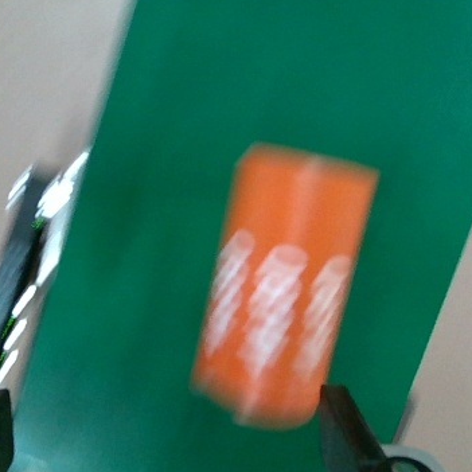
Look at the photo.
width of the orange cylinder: 0.05 m
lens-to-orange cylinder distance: 0.17 m
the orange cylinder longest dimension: 0.11 m
